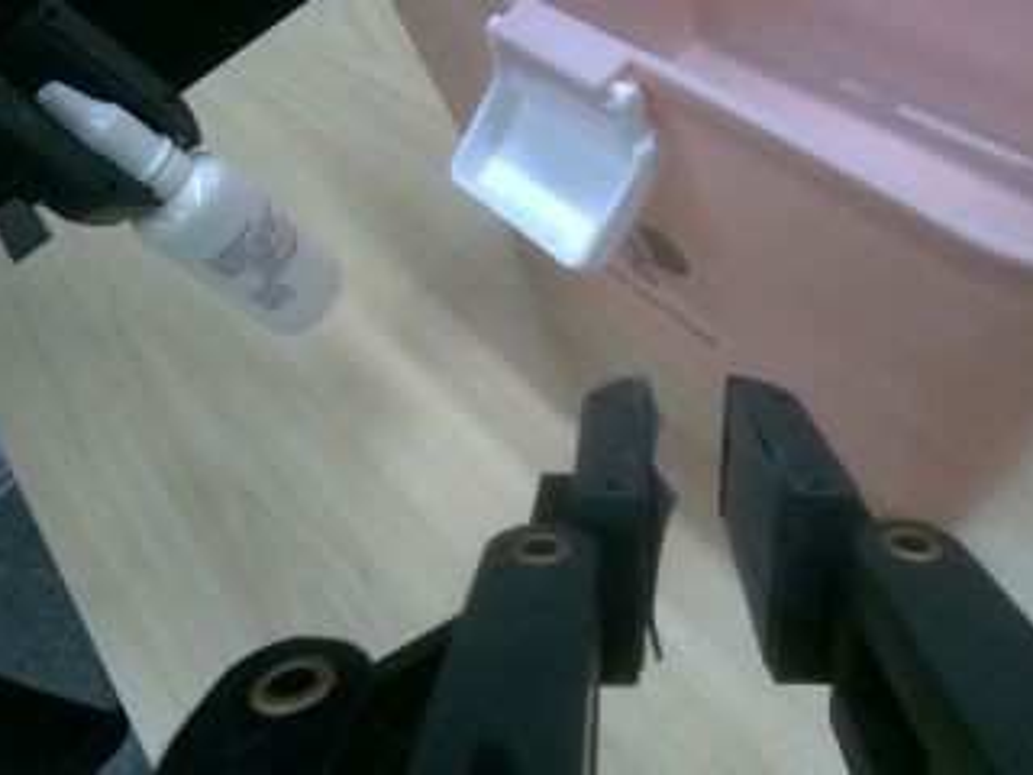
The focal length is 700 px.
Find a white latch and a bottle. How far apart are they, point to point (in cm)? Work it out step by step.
White latch: pixel (560, 153), depth ≈ 14.6 cm
Bottle: pixel (217, 227), depth ≈ 18.8 cm
Gap in the image plane ≈ 9.6 cm
Depth gap = 18.8 − 14.6 = 4.2 cm
Total distance = √(gap in the image plane² + depth gap²) = √(9.6² + 4.2²) = 10.5 cm
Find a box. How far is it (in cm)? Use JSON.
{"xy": [831, 172], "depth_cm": 10.5}
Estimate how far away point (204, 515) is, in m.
0.252
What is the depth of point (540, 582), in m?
0.065
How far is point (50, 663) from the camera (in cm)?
92.5
